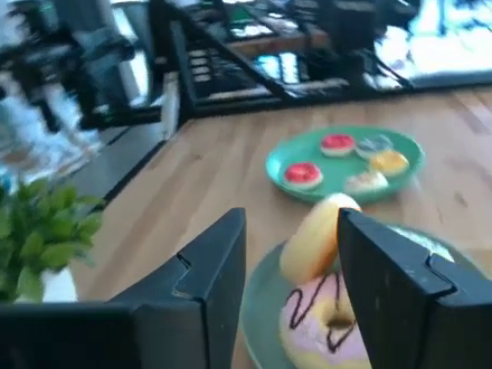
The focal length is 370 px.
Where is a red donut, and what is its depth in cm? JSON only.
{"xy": [337, 143], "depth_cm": 52.7}
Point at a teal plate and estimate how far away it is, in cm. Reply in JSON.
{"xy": [300, 150], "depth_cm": 54.2}
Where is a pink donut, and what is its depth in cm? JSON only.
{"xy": [322, 340], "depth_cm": 22.8}
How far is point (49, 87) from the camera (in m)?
0.75
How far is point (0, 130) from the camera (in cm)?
260.0
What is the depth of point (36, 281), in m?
0.23
